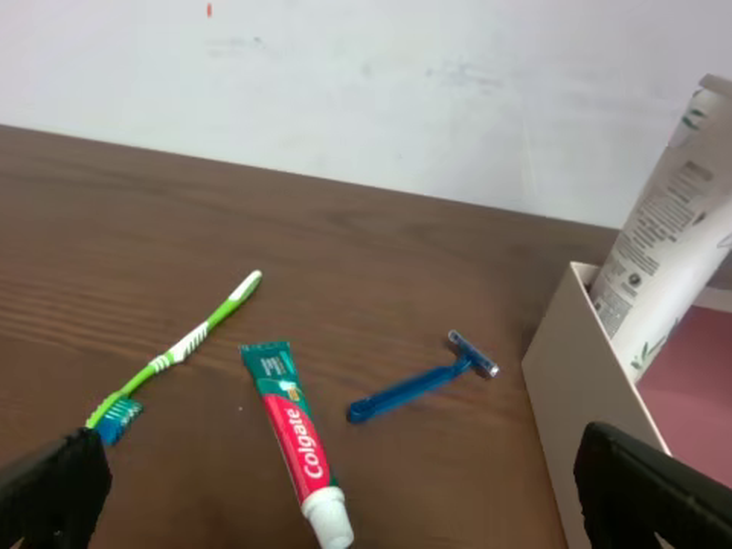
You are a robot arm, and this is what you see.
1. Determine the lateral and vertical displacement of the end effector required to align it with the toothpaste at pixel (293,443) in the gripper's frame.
The in-plane displacement from the gripper axis to the toothpaste at pixel (293,443) amounts to 0.8 inches left and 4.9 inches down.
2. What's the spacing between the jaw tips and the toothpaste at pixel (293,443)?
roughly 7.0 inches
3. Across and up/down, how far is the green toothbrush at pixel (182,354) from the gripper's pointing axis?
It's 3.8 inches left and 4.6 inches down.
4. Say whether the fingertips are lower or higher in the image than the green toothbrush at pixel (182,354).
In the image, the fingertips appear lower than the green toothbrush at pixel (182,354).
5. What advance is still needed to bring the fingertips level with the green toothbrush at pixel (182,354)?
Roughly 7.7 inches.
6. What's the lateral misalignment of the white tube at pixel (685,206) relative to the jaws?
Around 7.1 inches right.
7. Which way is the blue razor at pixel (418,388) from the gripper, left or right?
Right for the blue razor at pixel (418,388).
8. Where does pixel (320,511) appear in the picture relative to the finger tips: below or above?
In the picture, pixel (320,511) is below the finger tips.
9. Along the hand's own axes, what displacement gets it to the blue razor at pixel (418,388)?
Shift 2.3 inches right, 5.5 inches down and 7.5 inches forward.
